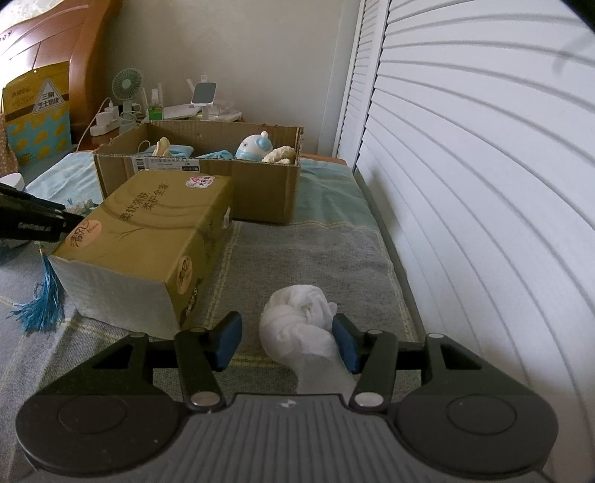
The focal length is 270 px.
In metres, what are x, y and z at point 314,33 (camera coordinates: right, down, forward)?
(0.085, -0.722, 0.684)

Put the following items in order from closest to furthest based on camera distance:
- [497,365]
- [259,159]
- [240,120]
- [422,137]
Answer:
[497,365], [422,137], [259,159], [240,120]

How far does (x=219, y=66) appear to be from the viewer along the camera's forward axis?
763mm

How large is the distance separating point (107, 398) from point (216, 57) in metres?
1.008

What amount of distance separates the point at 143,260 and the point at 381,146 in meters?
0.341

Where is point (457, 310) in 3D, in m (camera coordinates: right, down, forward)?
(0.118, 0.038, 0.164)

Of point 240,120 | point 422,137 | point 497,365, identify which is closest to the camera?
point 497,365

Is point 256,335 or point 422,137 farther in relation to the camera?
point 422,137

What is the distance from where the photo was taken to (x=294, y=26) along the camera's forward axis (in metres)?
0.672

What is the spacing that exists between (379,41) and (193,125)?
32.8 centimetres

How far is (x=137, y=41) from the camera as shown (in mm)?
663

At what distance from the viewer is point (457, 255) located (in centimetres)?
17.4

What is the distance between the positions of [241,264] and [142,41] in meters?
1.019

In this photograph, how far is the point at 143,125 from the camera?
1.044ft

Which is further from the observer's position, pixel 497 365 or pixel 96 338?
pixel 96 338

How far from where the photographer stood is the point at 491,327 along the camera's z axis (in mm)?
127

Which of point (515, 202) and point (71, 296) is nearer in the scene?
point (515, 202)

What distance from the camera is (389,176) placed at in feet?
1.045

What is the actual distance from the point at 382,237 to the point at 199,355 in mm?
266

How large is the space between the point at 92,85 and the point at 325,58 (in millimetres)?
788

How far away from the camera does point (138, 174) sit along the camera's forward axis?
21.6 centimetres

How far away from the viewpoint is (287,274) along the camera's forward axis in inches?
8.64

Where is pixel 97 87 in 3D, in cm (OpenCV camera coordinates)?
(-65.7, -58.0, 65.4)
